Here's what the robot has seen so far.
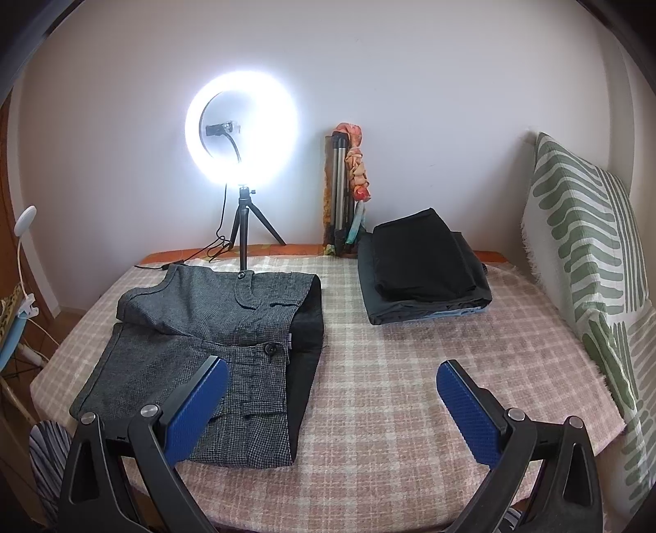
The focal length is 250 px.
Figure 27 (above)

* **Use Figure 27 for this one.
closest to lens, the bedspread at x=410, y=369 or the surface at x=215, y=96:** The bedspread at x=410, y=369
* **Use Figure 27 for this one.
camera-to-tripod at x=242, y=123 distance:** 0.502 m
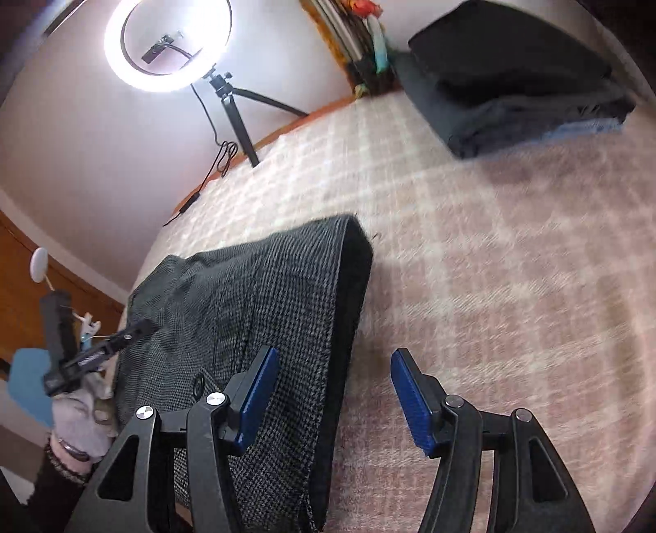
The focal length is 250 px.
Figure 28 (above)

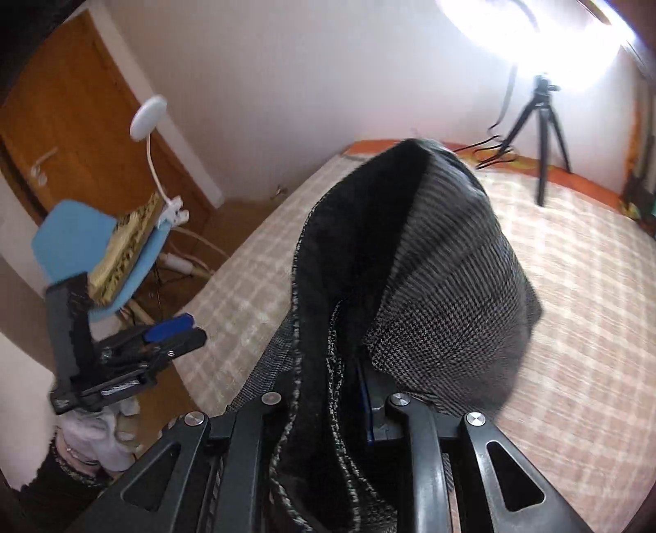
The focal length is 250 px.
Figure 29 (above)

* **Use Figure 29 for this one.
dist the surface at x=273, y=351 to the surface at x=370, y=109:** 0.556 m
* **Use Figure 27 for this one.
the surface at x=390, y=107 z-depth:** 0.485 m
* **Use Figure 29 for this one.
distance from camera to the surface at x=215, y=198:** 1.319 m
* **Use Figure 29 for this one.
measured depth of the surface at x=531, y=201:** 0.266 m
